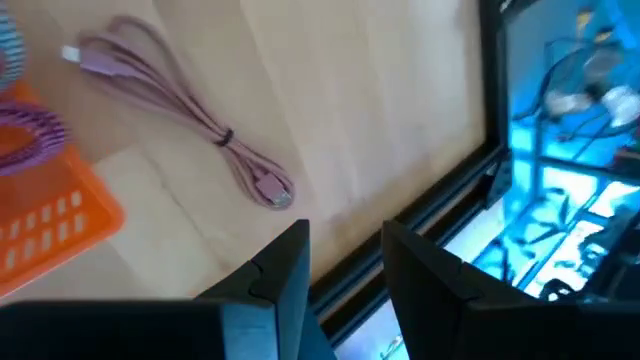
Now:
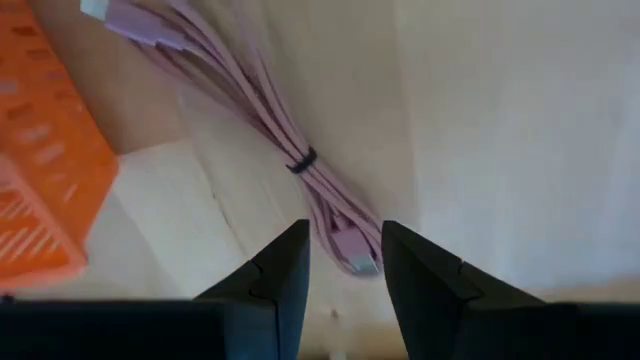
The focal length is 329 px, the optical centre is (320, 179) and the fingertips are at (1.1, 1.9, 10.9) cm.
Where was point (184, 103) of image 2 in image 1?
[128, 115]
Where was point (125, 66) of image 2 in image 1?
[77, 96]
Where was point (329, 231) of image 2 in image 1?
[253, 182]
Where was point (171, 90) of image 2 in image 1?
[113, 108]
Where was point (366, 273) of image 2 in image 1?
[284, 204]
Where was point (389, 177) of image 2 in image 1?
[274, 132]
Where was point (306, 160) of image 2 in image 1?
[228, 134]
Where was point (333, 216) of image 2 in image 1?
[252, 171]
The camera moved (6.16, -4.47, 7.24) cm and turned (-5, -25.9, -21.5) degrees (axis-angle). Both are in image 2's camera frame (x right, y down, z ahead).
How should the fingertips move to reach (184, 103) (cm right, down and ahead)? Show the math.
In image 1: (128, 115)
Lens distortion: small
With the camera's turn undone = (128, 115) rotated by (5, 25.9, 21.5) degrees = (326, 60)
Disparity in x = 326 - 184 = 142 px
Pixels from centre = 326 - 320 = 6 px
Depth = (focal length * move right - pixels from centre * move ahead) / disparity = (329 * 6.16 - 6 * 7.24) / 142 = (2026.64 - 43.44) / 142 = 1983.2 / 142 = 14.0 cm
Right of the camera = (x - centre x) * depth / focal length = (184 - 320) * 14.0 / 329 = -5.8 cm
Down from the camera = (y - centre y) * depth / focal length = (103 - 179) * 14.0 / 329 = -3.2 cm
From the fingertips = (right, down, depth) - fingertips = (-5.8, -3.2, 14.0) - (1.1, 1.9, 10.9) = (-6.9, -5.1, 3.1) cm
Would the fingertips close on that exact spot? no
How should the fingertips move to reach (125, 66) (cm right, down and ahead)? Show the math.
In image 1: (77, 96)
Lens distortion: small
With the camera's turn undone = (77, 96) rotated by (5, 25.9, 21.5) degrees = (295, 34)
Disparity in x = 295 - 125 = 170 px
Pixels from centre = 295 - 320 = -25 px
Depth = (focal length * move right - pixels from centre * move ahead) / disparity = (329 * 6.16 - (-25) * 7.24) / 170 = (2026.64 - (-181)) / 170 = 2207.64 / 170 = 13.0 cm
Right of the camera = (x - centre x) * depth / focal length = (125 - 320) * 13.0 / 329 = -7.7 cm
Down from the camera = (y - centre y) * depth / focal length = (66 - 179) * 13.0 / 329 = -4.5 cm
From the fingertips = (right, down, depth) - fingertips = (-7.7, -4.5, 13.0) - (1.1, 1.9, 10.9) = (-8.8, -6.4, 2.1) cm
Would the fingertips close on that exact spot? no
